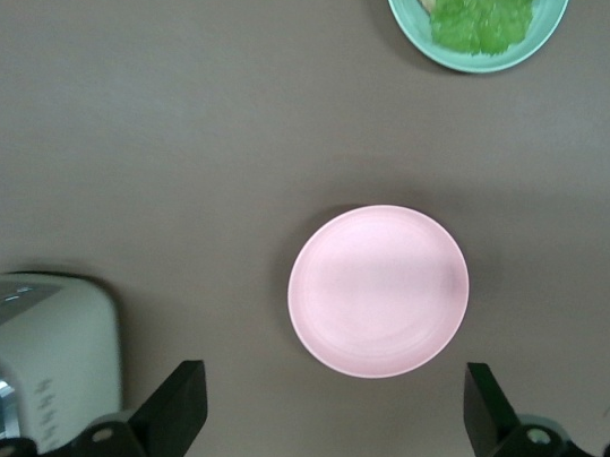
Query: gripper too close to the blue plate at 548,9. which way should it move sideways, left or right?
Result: left
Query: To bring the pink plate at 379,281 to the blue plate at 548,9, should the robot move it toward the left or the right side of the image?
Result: right
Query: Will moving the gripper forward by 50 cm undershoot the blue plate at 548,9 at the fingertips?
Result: No
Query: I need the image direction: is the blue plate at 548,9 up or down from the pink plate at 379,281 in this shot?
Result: up
